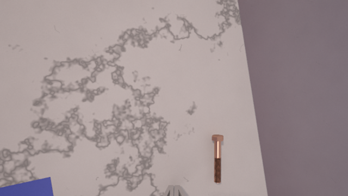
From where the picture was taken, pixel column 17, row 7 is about 0.131 metres away.
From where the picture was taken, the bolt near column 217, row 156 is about 0.161 metres away.
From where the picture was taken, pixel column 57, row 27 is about 0.137 metres away.
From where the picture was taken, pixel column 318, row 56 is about 0.289 metres away.
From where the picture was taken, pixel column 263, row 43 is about 0.390 metres away.
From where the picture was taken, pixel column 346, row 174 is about 0.280 metres away.
